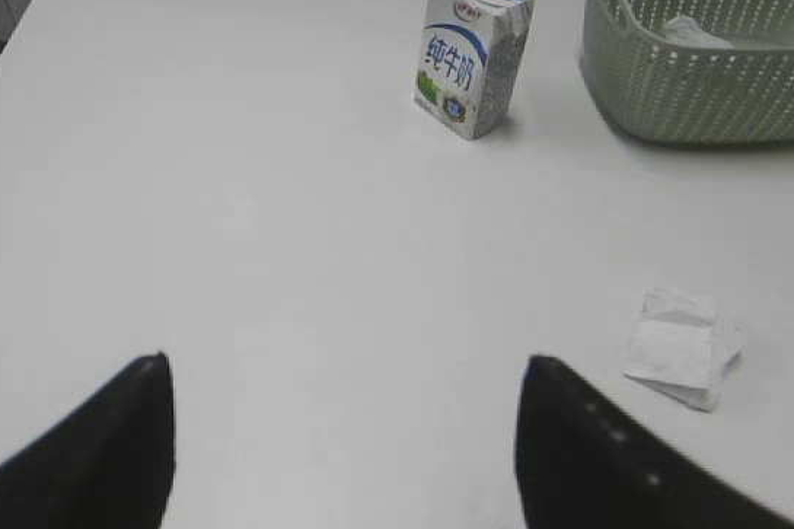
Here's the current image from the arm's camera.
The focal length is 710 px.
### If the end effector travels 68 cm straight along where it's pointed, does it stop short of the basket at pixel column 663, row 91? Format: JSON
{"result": false}

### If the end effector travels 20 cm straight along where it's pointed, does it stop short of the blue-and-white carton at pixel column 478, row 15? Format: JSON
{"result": true}

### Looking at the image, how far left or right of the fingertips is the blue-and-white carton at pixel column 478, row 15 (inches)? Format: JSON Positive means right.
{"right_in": 4}

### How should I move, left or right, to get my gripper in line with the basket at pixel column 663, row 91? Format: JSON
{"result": "right"}

